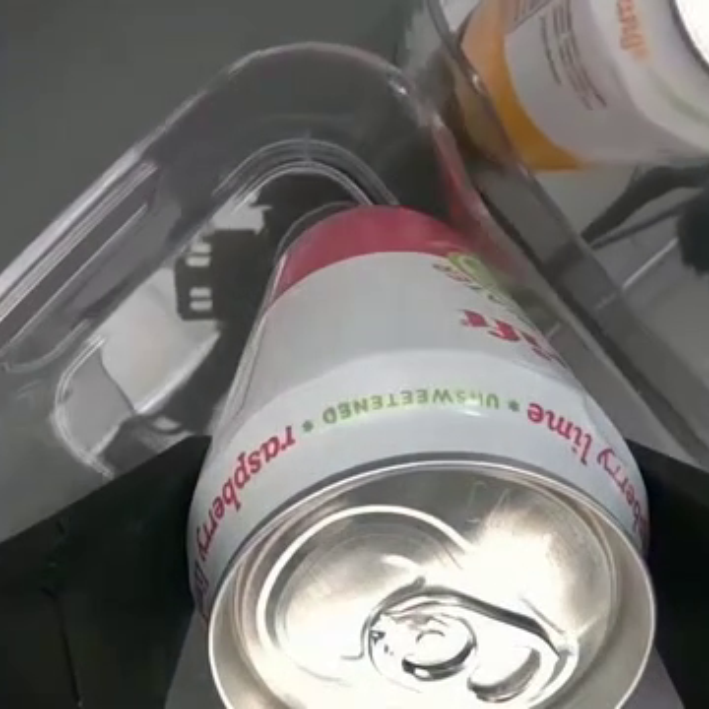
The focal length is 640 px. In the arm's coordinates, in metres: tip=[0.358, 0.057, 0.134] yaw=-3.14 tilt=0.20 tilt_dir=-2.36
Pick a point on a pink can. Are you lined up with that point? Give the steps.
Pink can: pixel (426, 532)
Going straight down, the gripper lands at: (419, 472)
Offset right in the picture ~ -0.005 m
Offset up in the picture ~ 0.003 m
Picture right, in the arm's axes = (cos(yaw), sin(yaw)) = (cos(-3.14), sin(-3.14)) = (-1.000, -0.002)
Picture up, in the arm's axes = (-sin(yaw), cos(yaw)) = (0.002, -1.000)
Move = offset right * picture right + offset up * picture up = -0.005 * (-1.000, -0.002) + 0.003 * (0.002, -1.000) = (0.005, -0.003) m
Target = tip + move = (0.358, 0.057) + (0.005, -0.003) = (0.363, 0.054) m
Length of the move = sqrt(0.005**2 + (-0.003)**2) = 0.006 m
Lined up (within 0.02 m)? 0.006 < 0.02, so yes
